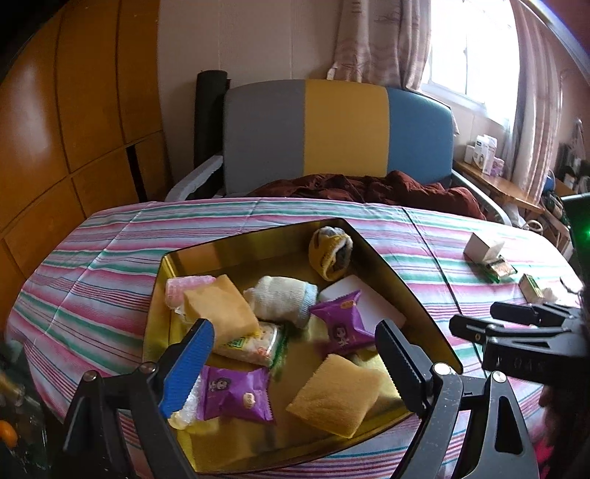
Locate a rolled white sock and estimate the distance from the camera (centimeters).
(284,299), 23.9 cm
At which pixel can you see a gold tray, and how far away, in centimeters?
(406,295), 22.8 cm
what depth is the yellow sock at
(Unit: centimeters) Just the number.
28.8
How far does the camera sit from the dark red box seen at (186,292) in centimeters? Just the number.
No dark red box in view
